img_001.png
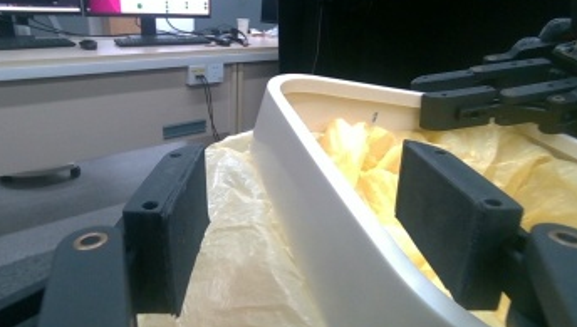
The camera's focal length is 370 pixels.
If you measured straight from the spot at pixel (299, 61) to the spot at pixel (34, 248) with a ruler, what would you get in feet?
4.2 ft.
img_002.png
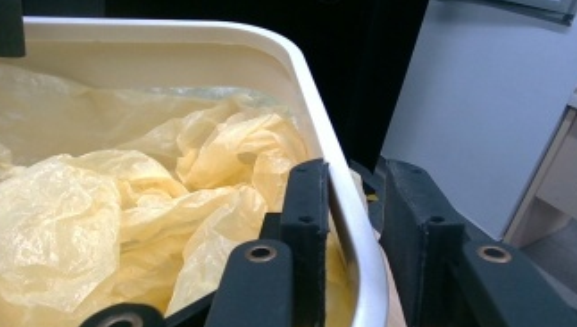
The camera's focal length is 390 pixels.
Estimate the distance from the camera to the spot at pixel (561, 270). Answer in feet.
4.8 ft.
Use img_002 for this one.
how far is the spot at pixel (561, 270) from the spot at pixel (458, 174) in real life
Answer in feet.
1.8 ft.
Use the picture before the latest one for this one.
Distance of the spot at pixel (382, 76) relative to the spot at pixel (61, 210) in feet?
4.9 ft.
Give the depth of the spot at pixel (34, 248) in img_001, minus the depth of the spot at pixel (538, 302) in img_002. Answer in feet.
4.3 ft.
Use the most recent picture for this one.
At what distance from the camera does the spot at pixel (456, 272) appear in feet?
0.2 ft.
